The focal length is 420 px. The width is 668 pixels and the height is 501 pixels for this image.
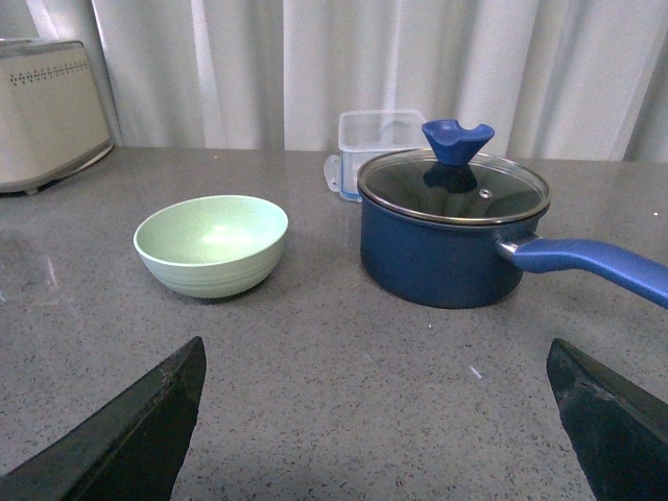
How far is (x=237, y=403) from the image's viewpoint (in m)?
0.270

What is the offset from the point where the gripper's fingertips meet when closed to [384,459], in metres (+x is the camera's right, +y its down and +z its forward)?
(0.021, 0.094, 0.135)

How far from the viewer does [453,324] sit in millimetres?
338

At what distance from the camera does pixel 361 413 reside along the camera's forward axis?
0.263 meters

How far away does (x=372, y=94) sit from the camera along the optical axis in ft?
2.278

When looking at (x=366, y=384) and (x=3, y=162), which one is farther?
(x=3, y=162)

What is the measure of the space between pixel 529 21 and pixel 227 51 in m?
0.466

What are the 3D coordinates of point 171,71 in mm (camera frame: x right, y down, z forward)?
(-277, -314, 702)

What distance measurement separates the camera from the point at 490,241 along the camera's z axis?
0.313 meters

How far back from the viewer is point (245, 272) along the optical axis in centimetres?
33.6

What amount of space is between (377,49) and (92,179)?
48.7cm

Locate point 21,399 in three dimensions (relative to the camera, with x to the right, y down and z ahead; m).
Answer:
(-0.209, 0.096, 0.274)

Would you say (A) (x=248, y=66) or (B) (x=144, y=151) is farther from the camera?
(B) (x=144, y=151)

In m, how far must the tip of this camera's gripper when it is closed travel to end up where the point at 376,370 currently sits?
0.205

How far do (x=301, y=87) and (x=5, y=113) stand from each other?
1.340ft

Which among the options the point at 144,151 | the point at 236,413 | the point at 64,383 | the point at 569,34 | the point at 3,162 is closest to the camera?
the point at 236,413

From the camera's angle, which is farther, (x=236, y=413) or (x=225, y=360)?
(x=225, y=360)

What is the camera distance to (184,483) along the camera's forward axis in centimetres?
22.5

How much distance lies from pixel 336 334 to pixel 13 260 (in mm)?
356

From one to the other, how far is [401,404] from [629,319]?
0.719ft

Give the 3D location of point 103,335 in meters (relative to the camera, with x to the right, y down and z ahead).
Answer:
(-0.183, 0.063, 0.328)

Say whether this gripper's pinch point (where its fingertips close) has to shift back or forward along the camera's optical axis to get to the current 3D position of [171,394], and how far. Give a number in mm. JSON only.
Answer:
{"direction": "back", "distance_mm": 19}

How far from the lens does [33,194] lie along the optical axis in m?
0.579

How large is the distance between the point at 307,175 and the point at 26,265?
14.69 inches

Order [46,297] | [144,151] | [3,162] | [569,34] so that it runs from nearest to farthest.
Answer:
[46,297], [3,162], [569,34], [144,151]

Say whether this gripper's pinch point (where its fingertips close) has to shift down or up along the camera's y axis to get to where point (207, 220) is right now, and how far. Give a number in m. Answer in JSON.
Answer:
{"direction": "up", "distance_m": 0.058}

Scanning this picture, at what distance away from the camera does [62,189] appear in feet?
1.952
